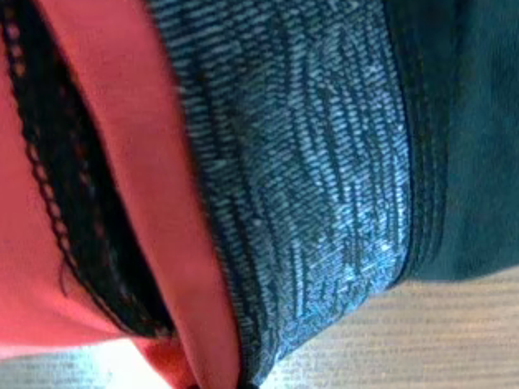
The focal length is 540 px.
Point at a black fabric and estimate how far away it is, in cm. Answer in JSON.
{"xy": [103, 255], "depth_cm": 9.8}
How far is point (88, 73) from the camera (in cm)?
8.7
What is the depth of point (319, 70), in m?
0.094
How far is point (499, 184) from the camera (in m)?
0.126
